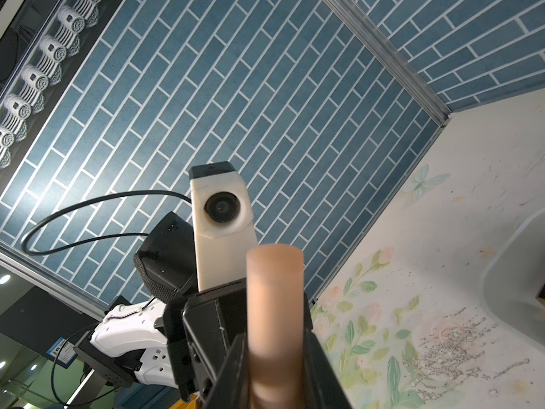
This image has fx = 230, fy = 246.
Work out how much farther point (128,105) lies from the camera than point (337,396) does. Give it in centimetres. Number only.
52.2
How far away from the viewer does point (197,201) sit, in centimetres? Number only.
17.5
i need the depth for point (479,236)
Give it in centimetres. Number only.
38.6
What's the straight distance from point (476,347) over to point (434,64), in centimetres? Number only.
61.4
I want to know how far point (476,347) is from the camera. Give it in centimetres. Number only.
29.9
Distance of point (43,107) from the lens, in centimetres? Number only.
55.2
